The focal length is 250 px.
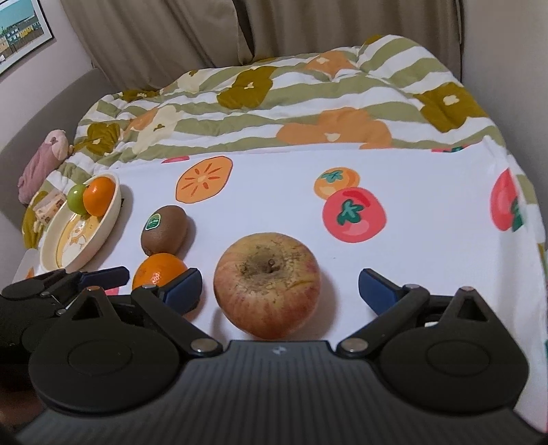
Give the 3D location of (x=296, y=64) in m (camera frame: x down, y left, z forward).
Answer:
(-0.643, -0.081, 0.994)

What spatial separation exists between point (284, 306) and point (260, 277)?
0.072 ft

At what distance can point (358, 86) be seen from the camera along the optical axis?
2.151 feet

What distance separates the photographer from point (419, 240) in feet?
0.633

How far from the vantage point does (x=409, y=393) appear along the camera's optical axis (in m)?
0.037

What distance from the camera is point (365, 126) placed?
22.58 inches

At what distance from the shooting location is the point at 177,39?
107.9 centimetres

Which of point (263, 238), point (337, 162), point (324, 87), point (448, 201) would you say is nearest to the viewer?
point (263, 238)

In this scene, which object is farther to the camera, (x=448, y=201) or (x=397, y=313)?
(x=448, y=201)

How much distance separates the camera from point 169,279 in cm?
18.5

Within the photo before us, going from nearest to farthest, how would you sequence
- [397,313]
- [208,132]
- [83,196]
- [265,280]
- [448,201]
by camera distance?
[397,313], [265,280], [448,201], [83,196], [208,132]

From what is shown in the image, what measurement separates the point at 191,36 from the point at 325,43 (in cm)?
71.9

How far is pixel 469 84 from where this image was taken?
848 mm

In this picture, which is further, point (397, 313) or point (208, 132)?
point (208, 132)

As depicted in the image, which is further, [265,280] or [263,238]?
[263,238]

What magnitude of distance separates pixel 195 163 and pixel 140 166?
14.4 cm

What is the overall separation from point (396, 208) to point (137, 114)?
1.353 m

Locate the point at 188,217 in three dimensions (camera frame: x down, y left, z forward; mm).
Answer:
(9, 103, 283)

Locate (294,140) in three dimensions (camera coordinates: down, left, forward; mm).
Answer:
(-171, -40, 616)

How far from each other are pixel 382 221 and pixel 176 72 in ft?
5.083

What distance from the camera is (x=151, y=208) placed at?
0.316m

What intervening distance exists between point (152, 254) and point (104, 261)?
4.54 inches

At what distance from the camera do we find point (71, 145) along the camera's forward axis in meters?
0.940
